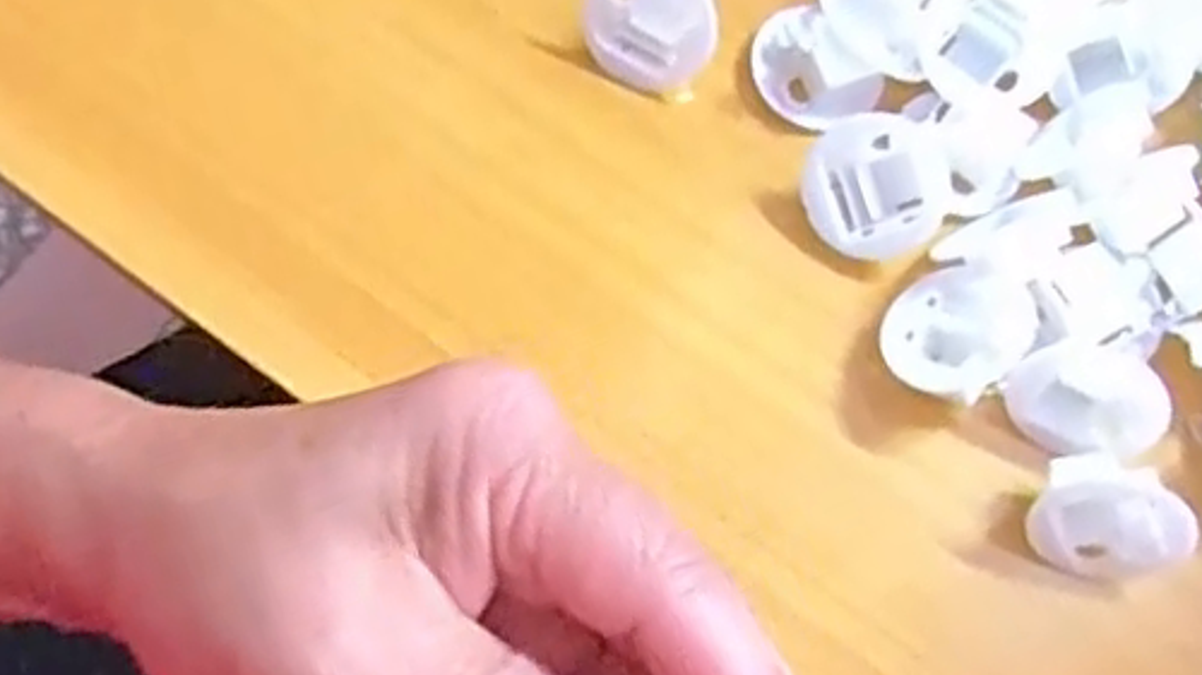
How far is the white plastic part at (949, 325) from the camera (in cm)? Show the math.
Edges: (877, 333), (1037, 333)
Physical size: about 3.6 cm
Apparent size = 1037 - 877 = 160 px
Focal length: about 1350 px
Distance from the camera = focal length * physical size / apparent size = 1350 * 3.6 / 160 = 30.4 cm
